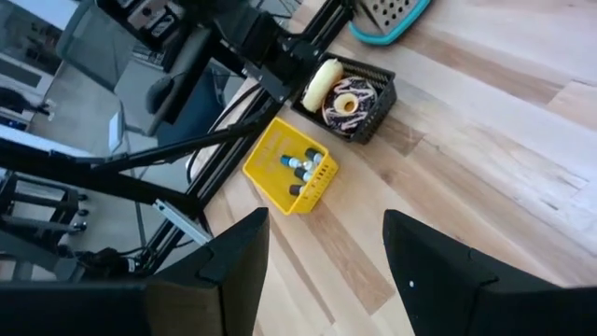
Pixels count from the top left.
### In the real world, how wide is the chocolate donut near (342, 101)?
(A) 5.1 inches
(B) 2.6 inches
(B) 2.6 inches

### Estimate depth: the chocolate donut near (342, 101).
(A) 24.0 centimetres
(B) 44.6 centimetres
(B) 44.6 centimetres

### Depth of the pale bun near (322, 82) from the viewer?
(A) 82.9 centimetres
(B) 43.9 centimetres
(B) 43.9 centimetres

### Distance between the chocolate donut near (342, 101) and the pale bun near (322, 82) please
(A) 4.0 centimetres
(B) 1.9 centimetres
(A) 4.0 centimetres

